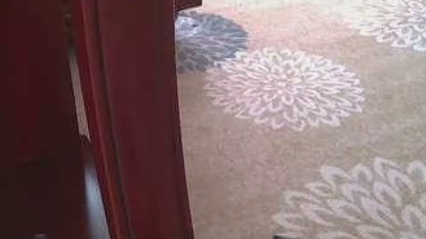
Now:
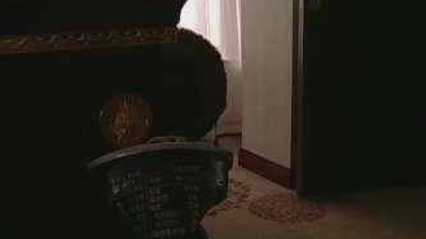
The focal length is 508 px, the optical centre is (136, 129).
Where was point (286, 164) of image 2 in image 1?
out of view
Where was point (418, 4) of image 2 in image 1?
out of view
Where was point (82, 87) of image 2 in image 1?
out of view
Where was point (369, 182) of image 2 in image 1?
out of view
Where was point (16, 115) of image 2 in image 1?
out of view
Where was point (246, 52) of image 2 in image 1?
out of view
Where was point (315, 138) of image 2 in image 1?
out of view
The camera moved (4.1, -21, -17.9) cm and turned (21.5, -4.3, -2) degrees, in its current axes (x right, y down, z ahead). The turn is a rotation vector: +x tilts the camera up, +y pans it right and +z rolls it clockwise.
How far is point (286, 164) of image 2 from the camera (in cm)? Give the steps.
In image 1: out of view, so can't triangulate
Estimated depth ≈ 216.3 cm
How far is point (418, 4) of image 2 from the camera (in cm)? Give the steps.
In image 1: out of view, so can't triangulate
Estimated depth ≈ 194.8 cm
